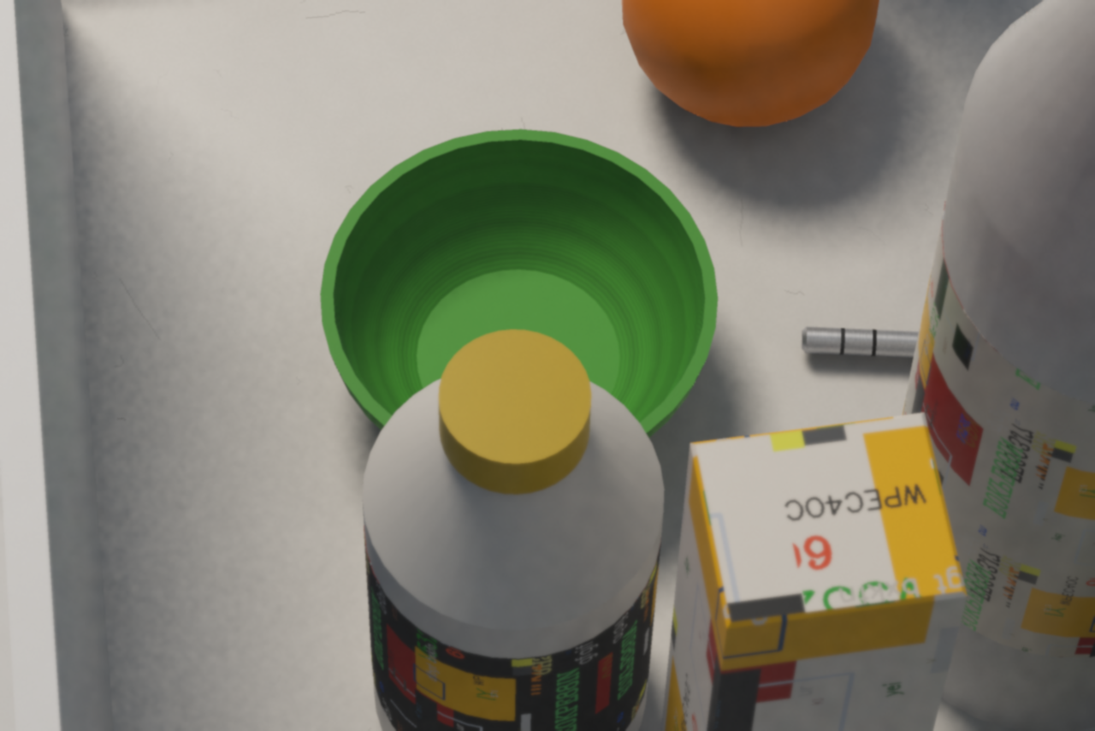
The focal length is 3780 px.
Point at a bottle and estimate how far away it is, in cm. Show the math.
Pixel: (511, 548)
Endpoints: (364, 530), (660, 530)
Span in pixels = 660 - 364 = 296 px
Physical span ≈ 6.0 cm
Depth = focal length * physical span / span in pixels = 3780 * 6.0 / 296 = 76.6 cm
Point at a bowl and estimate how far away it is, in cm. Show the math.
Pixel: (519, 265)
Endpoints: (322, 276), (716, 287)
Span in pixels = sqrt((716 - 322)^2 + (287 - 276)^2) = 394 px
Physical span ≈ 9.1 cm
Depth = focal length * physical span / span in pixels = 3780 * 9.1 / 394 = 87.3 cm
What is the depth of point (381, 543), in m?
0.768
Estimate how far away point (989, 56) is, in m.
0.716
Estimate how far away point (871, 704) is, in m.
0.708
